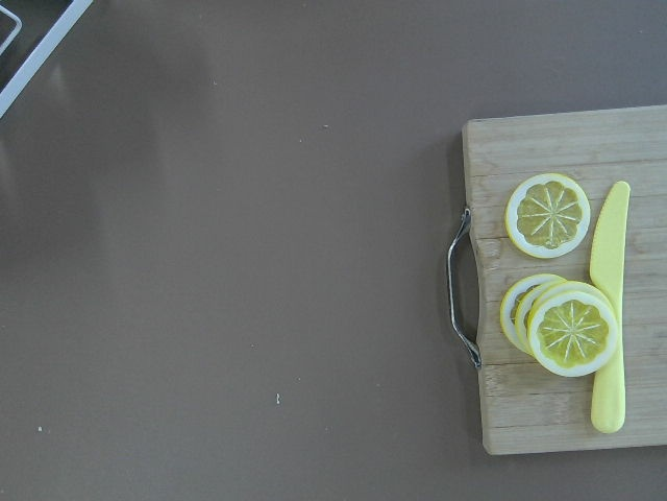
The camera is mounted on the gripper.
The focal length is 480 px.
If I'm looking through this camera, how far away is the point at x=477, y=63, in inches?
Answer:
Close to 13.9 inches.
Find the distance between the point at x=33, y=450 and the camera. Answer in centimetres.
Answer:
I'd say 36.5 centimetres.
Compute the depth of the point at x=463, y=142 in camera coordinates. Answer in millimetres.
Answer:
Estimated at 343 millimetres.
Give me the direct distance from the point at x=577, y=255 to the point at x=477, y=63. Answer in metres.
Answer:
I'd say 0.155 metres.
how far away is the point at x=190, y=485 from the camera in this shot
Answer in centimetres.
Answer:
The point at x=190, y=485 sits about 35.9 centimetres away.
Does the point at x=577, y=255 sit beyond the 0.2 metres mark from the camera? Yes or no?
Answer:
Yes.
